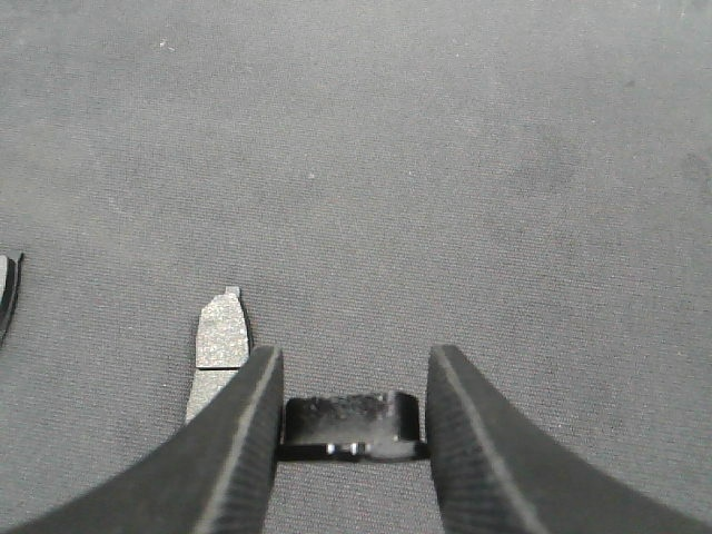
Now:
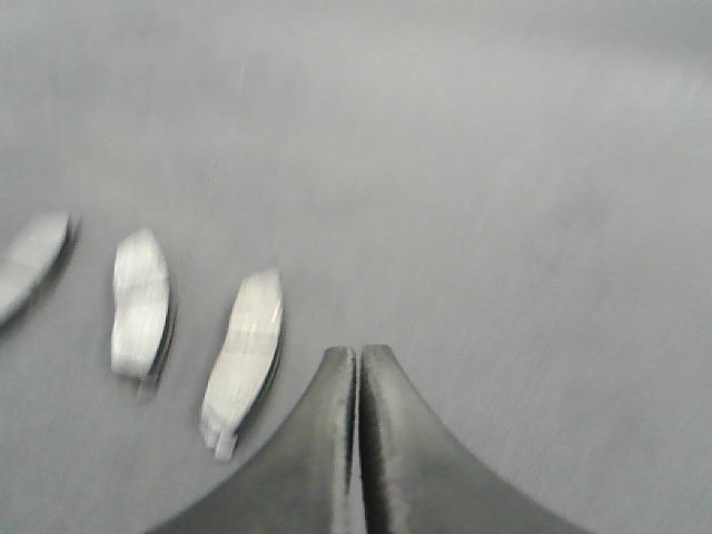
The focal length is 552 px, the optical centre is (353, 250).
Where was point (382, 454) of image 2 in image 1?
on the gripper
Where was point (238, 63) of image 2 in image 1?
[158, 28]
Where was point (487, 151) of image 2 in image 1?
[442, 113]
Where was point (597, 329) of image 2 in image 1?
[561, 310]
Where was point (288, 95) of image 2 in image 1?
[219, 64]
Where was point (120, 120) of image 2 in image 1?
[38, 120]
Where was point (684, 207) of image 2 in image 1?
[648, 157]
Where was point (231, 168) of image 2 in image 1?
[170, 167]
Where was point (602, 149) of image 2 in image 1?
[563, 95]
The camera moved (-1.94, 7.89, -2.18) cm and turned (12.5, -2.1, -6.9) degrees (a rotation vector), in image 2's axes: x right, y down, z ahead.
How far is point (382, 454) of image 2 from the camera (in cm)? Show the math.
Same point in image 1: it moves with the camera, so can't triangulate
Depth ≈ 8.4 cm
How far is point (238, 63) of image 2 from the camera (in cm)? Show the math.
Same point in image 1: (158, 28)
Lens distortion: small
Without the rotation = (158, 28) rotated by (-12.5, 2.1, 6.9) degrees = (211, 141)
Shift in y = 141 - 63 = 78 px
Pixels from centre = 141 - 250 = -109 px
Depth = (focal length · move down - pixels from centre · move ahead) / shift = (552 · 7.89 - (-109) · (-2.18)) / 78 = (4355.28 - 237.62) / 78 = 4117.66 / 78 = 52.8 cm
